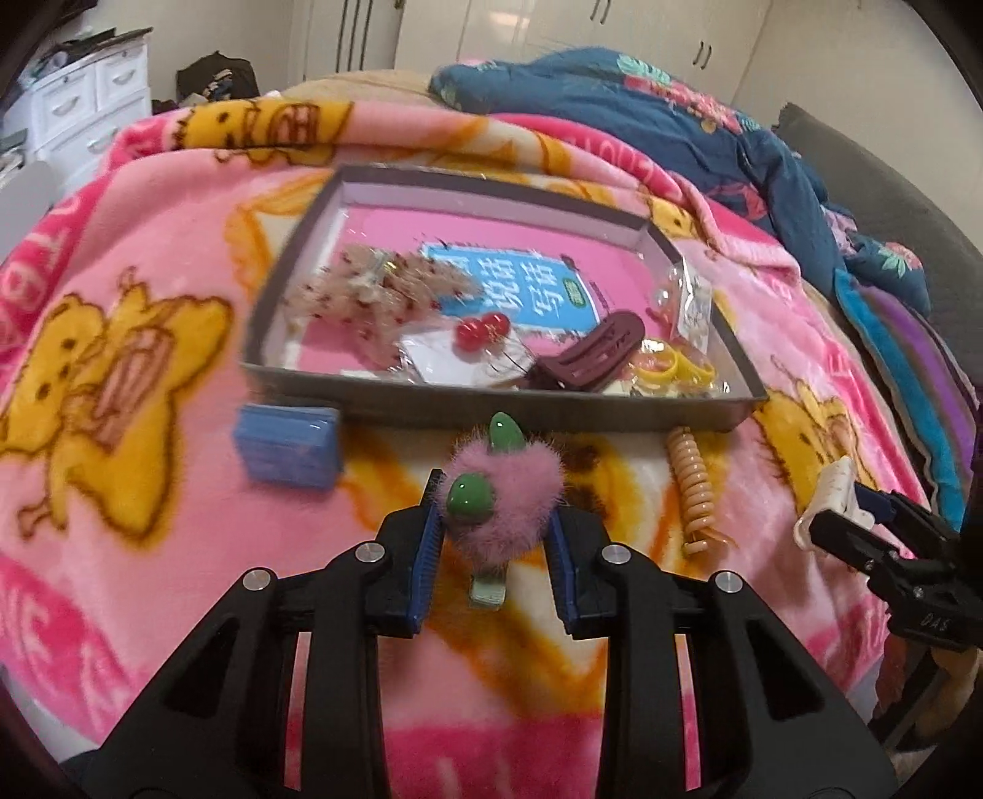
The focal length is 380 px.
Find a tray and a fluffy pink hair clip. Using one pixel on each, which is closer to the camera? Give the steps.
Tray: pixel (380, 206), depth: about 29.2 cm
Fluffy pink hair clip: pixel (499, 489), depth: about 9.5 cm
Comparison: 9.5 < 29.2
Closer to the camera: fluffy pink hair clip
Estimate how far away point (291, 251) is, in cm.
18.9
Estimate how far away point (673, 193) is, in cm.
45.6
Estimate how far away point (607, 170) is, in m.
0.429
